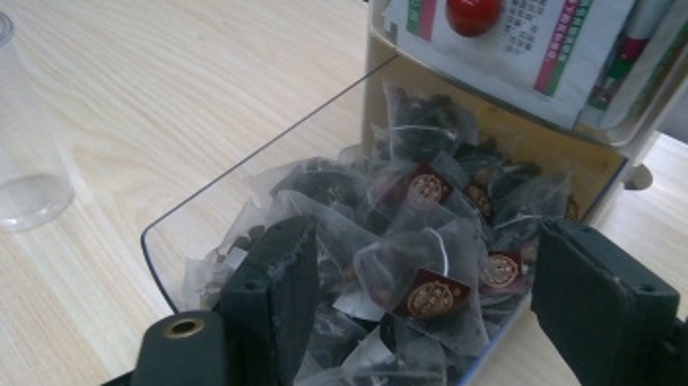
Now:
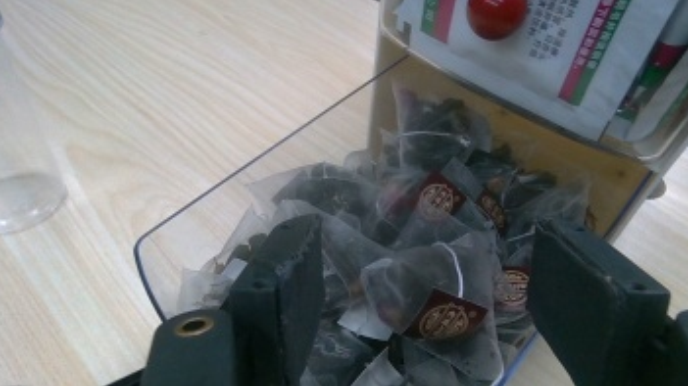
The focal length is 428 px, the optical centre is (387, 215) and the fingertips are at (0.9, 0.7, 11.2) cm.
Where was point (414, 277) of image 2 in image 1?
[402, 259]
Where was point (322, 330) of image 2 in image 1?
[318, 312]
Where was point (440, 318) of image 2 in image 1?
[426, 296]
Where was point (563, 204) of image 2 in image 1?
[547, 193]
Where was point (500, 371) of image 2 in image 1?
[486, 348]
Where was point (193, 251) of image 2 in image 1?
[195, 243]
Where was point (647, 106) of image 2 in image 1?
[617, 96]
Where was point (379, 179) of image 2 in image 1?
[371, 172]
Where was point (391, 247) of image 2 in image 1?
[382, 235]
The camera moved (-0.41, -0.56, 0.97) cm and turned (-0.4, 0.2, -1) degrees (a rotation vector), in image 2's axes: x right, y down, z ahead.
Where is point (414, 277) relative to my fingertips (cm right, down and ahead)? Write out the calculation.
In image 1: (402, 259)
Lens distortion: small
With the camera's turn undone = (402, 259) rotated by (0.4, -0.2, 1) degrees = (400, 256)
Parallax in y = 256 - 277 = -21 px
Pixels from centre = 256 - 215 = 41 px
Depth = (focal length * move down - pixels from centre * move ahead) / parallax = (428 * (-0.56) - 41 * 0.97) / (-21) = (-239.68 - 39.77) / (-21) = -279.45 / (-21) = 13.3 cm
Right of the camera = (x - centre x) * depth / focal length = (414 - 387) * 13.3 / 428 = 0.8 cm
Down from the camera = (y - centre y) * depth / focal length = (277 - 215) * 13.3 / 428 = 1.9 cm
Offset = (right, down, depth) - fingertips = (0.8, 1.9, 13.3) - (0.9, 0.7, 11.2) = (-0.1, 1.2, 2.1) cm
Between the fingers? no
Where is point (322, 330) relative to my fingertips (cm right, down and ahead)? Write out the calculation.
In image 1: (318, 312)
Lens distortion: small
With the camera's turn undone = (318, 312) rotated by (0.4, -0.2, 1) degrees = (315, 308)
Parallax in y = 308 - 330 = -22 px
Pixels from centre = 308 - 215 = 93 px
Depth = (focal length * move down - pixels from centre * move ahead) / parallax = (428 * (-0.56) - 93 * 0.97) / (-22) = (-239.68 - 90.21) / (-22) = -329.89 / (-22) = 15.0 cm
Right of the camera = (x - centre x) * depth / focal length = (322 - 387) * 15.0 / 428 = -2.3 cm
Down from the camera = (y - centre y) * depth / focal length = (330 - 215) * 15.0 / 428 = 4.0 cm
Offset = (right, down, depth) - fingertips = (-2.3, 4.0, 15.0) - (0.9, 0.7, 11.2) = (-3.2, 3.3, 3.8) cm
Between the fingers? no
